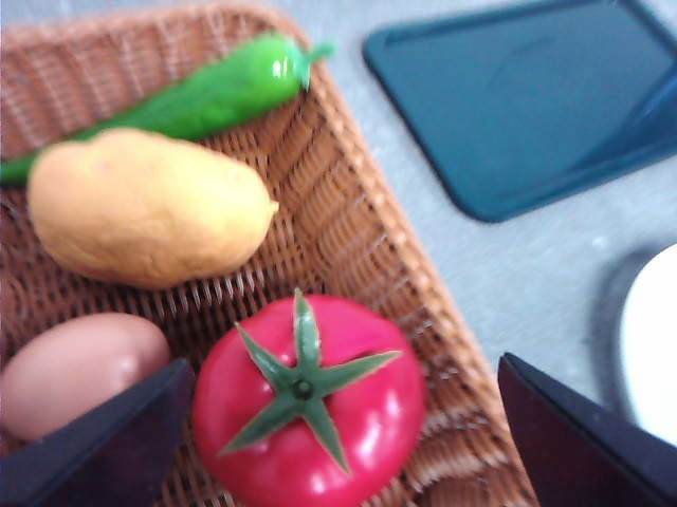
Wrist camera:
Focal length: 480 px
Taking depth into account, the green pepper at (x=206, y=97) and the yellow lemon-like fruit at (x=149, y=206) are 6.8cm apart.
The width across the yellow lemon-like fruit works out to 6.2cm.
